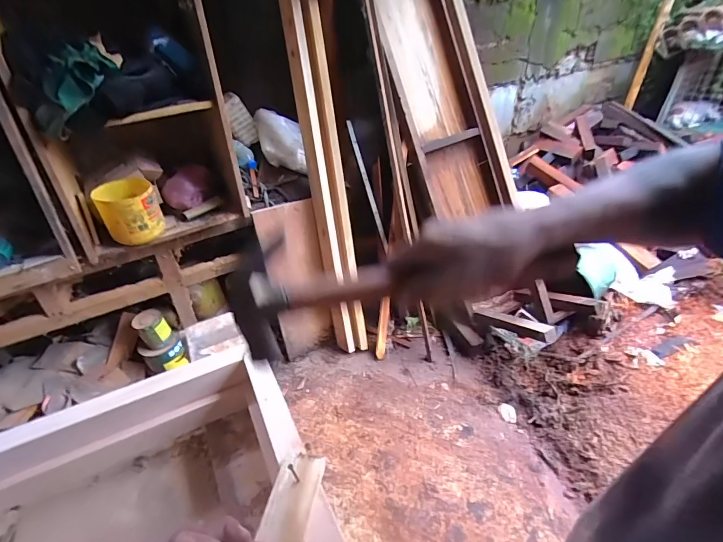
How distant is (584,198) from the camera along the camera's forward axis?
33.0 centimetres

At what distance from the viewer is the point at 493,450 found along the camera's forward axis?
137.5 centimetres

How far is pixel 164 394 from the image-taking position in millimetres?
539

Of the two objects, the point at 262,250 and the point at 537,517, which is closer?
the point at 537,517

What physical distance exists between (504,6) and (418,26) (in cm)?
108.4

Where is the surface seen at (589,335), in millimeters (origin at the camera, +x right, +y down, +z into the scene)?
(1007, 286, 1676)

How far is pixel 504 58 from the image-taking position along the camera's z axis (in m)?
2.316

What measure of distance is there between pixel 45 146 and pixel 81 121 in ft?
0.413

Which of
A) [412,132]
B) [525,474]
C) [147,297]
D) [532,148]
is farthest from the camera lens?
[532,148]

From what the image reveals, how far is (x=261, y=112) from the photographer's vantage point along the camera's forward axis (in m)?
1.719

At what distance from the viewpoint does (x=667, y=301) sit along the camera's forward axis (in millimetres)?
1796

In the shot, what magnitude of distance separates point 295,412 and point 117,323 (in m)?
0.868

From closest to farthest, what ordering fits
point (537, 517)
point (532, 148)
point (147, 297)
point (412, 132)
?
point (537, 517) < point (147, 297) < point (412, 132) < point (532, 148)

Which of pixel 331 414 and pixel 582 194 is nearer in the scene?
pixel 582 194

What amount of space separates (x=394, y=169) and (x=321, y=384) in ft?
3.207

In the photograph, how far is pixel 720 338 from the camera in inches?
58.81

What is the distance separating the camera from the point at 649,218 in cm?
33.7

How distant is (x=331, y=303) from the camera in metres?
1.756

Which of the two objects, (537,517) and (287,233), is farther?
(287,233)

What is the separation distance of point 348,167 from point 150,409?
1.541 metres

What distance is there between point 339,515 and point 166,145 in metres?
1.453

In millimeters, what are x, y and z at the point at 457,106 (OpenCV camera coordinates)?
(447, -768, 1769)

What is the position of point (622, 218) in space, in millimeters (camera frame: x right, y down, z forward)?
(226, -46, 330)
